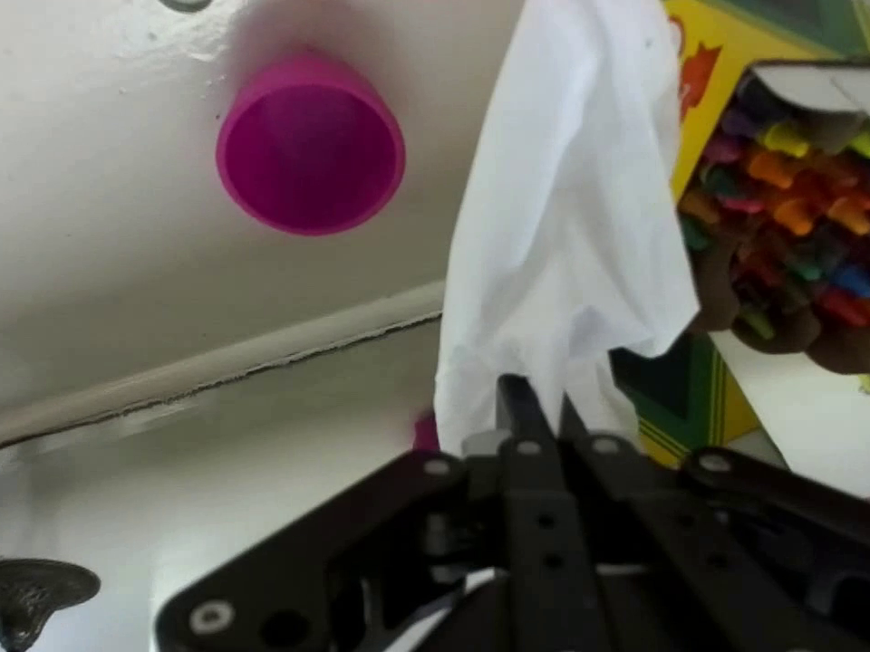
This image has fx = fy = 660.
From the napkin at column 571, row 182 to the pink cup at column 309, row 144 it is 5 in.
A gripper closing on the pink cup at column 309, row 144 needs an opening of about 2 in.
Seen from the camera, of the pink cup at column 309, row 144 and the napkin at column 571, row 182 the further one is the pink cup.
